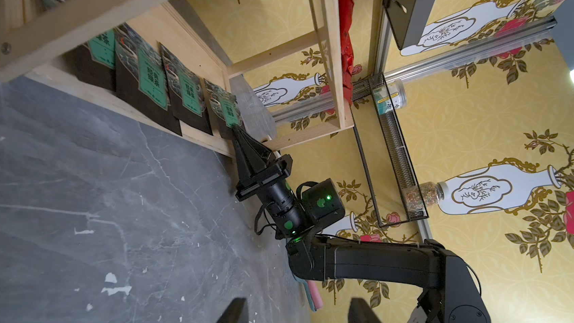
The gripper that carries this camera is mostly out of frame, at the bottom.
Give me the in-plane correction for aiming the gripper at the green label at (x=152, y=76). About 14.7 cm left and 7.4 cm up.
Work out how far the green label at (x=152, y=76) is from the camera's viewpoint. Its depth is about 23.4 cm.
